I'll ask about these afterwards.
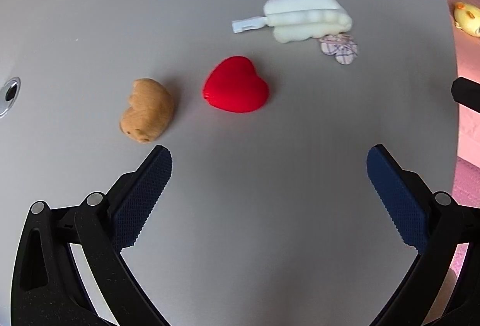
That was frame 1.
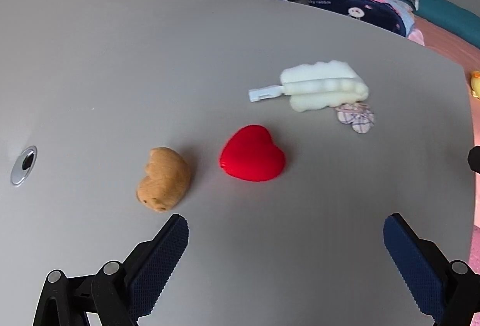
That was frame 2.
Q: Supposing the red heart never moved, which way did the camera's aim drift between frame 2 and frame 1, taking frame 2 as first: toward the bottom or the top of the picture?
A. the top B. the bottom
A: B
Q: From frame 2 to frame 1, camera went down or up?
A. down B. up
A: A
